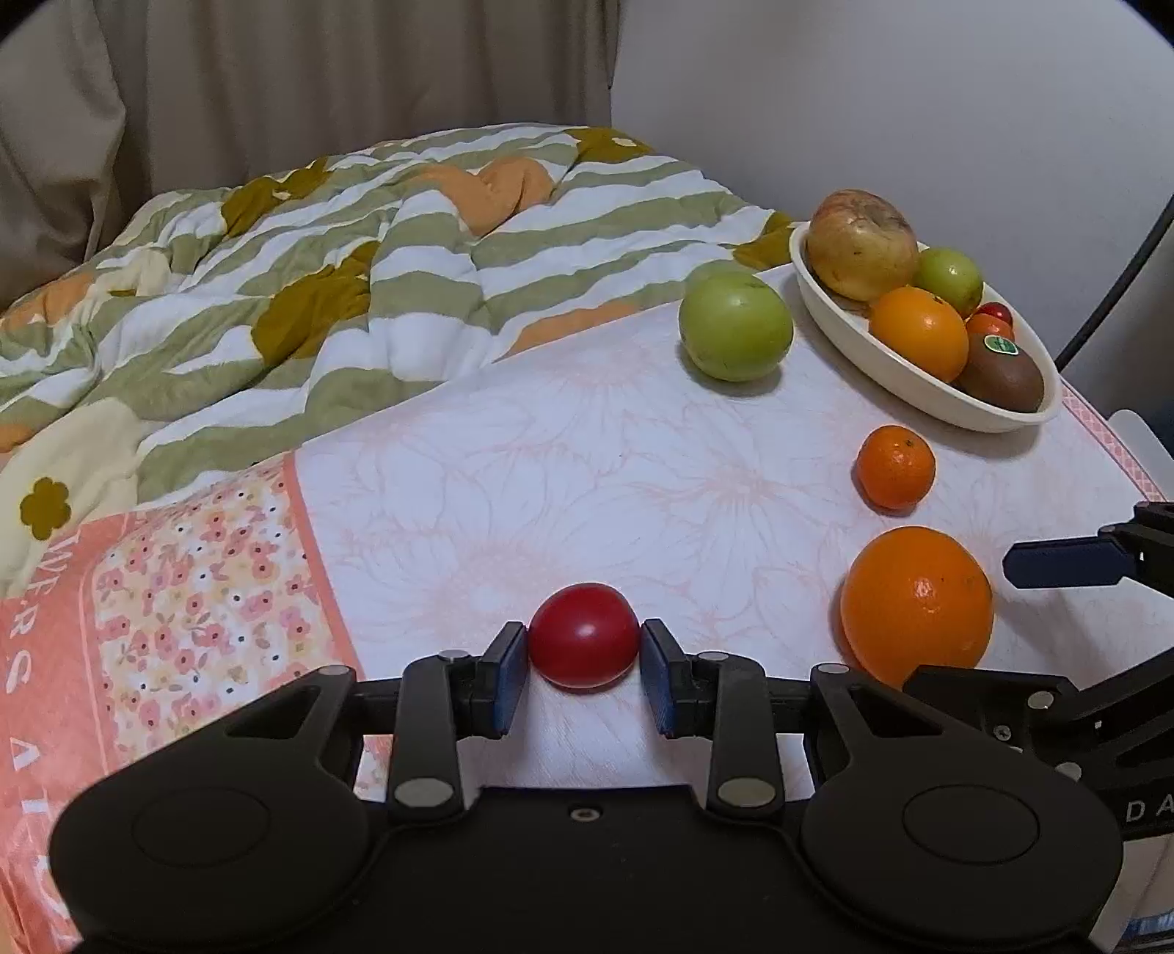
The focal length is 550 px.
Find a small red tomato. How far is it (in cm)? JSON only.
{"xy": [584, 635], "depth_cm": 15.1}
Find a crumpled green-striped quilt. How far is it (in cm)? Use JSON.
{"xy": [331, 279], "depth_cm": 54.3}
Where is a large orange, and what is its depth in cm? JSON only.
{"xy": [914, 599], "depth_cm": 14.6}
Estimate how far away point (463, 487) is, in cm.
20.5
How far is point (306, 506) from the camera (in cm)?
19.3
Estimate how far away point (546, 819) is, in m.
0.060
